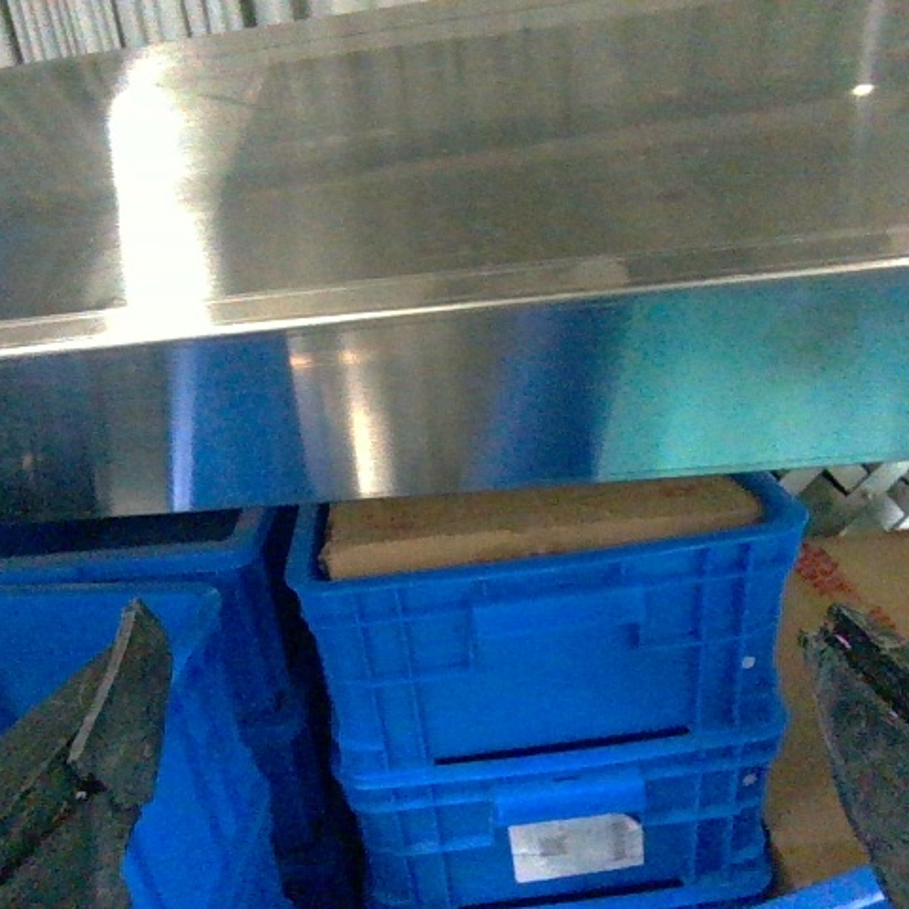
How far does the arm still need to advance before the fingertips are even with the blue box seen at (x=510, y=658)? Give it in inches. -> 10.9 inches
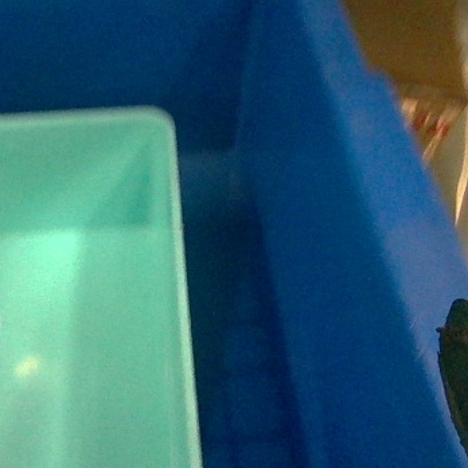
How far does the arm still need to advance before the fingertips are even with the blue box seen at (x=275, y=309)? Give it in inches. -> 5.6 inches
